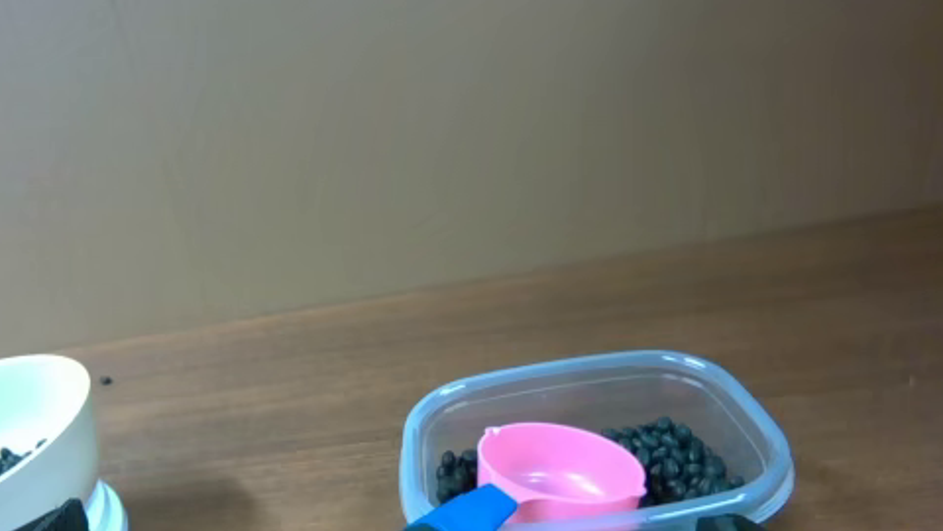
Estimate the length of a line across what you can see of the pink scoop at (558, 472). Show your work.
Physical span: about 7.4 cm
Edge pixels: (478, 472), (643, 472)
Apparent span = 643 - 478 = 165 px
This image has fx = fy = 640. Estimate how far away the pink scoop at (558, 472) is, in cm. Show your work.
Distance = focal length * physical span / apparent span = 640 * 7.4 / 165 = 28.7 cm
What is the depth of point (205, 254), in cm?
61.4
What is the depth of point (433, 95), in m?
0.547
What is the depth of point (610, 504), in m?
0.259
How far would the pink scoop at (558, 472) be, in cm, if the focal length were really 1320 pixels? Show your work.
Distance = focal length * physical span / apparent span = 1320 * 7.4 / 165 = 59.2 cm
